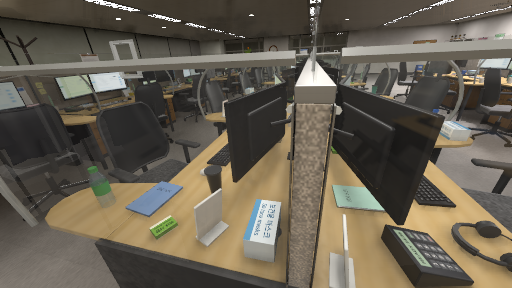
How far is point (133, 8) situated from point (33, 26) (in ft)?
10.992

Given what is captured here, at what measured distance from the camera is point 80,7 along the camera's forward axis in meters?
4.235

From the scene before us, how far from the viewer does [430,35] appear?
34.233ft

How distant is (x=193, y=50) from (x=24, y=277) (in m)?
13.416

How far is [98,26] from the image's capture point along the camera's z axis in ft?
21.160

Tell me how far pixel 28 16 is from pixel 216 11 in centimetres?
468.7

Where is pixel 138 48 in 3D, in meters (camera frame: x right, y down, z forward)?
(-5.335, -4.336, 8.592)

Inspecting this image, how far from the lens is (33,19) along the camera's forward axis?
16.694ft

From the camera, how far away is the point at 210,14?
5.503 meters

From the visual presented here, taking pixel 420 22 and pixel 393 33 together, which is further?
pixel 393 33

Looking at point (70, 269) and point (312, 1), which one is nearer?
point (70, 269)

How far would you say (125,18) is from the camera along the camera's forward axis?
17.995 feet

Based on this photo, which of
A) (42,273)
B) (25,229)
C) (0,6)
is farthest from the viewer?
(0,6)

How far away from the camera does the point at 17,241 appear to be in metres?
1.595

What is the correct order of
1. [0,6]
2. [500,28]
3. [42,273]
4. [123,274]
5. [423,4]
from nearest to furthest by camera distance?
[123,274], [42,273], [0,6], [423,4], [500,28]

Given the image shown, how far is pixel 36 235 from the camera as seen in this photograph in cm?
164.3

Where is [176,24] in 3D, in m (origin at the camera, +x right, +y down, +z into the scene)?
(-2.845, -4.276, 6.770)

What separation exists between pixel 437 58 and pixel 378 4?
7072 millimetres

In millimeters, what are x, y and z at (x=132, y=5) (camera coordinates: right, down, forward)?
(-2790, -3129, 4274)

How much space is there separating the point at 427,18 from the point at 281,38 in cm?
722.4

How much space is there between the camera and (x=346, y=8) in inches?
219.73

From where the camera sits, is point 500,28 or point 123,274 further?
point 500,28

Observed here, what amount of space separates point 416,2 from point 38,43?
10668 mm
